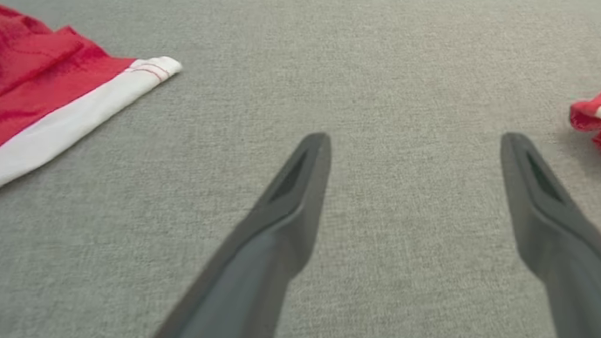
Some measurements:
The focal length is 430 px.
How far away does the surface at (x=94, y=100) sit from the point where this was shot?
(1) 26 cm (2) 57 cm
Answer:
1
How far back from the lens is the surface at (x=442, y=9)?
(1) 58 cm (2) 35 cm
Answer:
2
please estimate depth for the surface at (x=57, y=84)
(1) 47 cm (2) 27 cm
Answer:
2
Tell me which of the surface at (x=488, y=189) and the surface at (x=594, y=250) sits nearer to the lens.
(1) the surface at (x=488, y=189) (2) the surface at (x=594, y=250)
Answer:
2
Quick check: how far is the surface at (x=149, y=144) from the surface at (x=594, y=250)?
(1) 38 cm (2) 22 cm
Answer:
2
